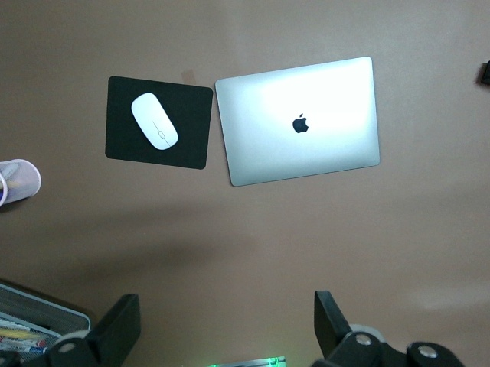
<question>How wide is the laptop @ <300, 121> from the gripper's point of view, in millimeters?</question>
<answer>around 209 mm</answer>
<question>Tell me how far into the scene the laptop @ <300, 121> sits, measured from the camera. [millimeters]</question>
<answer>around 582 mm</answer>
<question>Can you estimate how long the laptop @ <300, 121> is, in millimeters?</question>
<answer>around 302 mm</answer>
